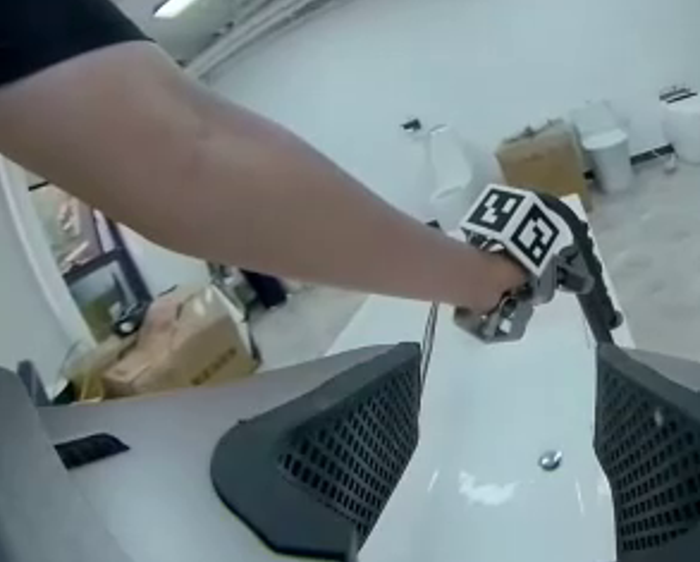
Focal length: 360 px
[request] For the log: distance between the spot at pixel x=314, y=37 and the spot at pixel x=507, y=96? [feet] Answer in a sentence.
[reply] A straight line from the spot at pixel x=314, y=37 to the spot at pixel x=507, y=96 would be 6.8 feet long.
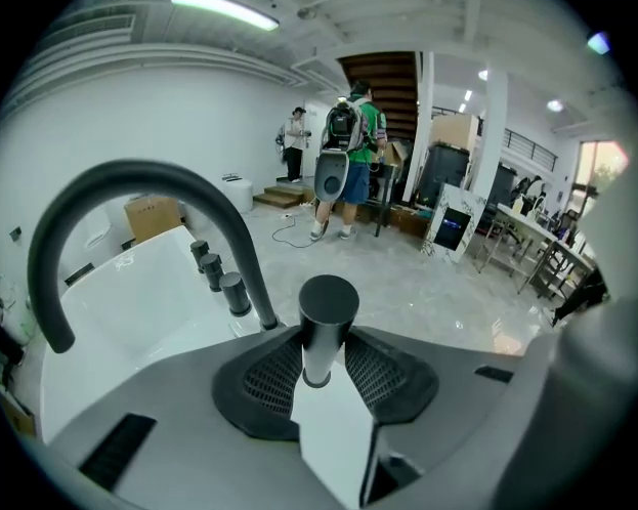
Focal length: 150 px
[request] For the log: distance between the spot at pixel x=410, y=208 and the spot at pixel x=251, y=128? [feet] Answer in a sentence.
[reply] A straight line from the spot at pixel x=410, y=208 to the spot at pixel x=251, y=128 would be 10.4 feet long.
